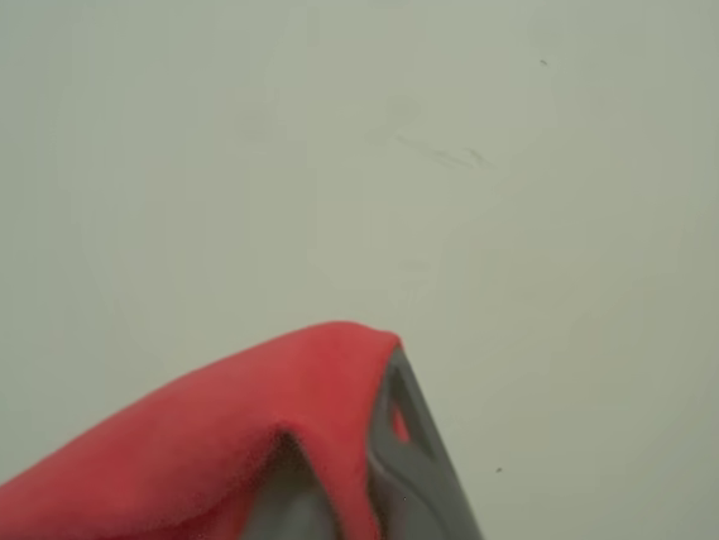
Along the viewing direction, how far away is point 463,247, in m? Looks like 0.558 m.
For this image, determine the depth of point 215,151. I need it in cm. Maybe 52.0 cm.
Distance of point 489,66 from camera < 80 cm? Yes.
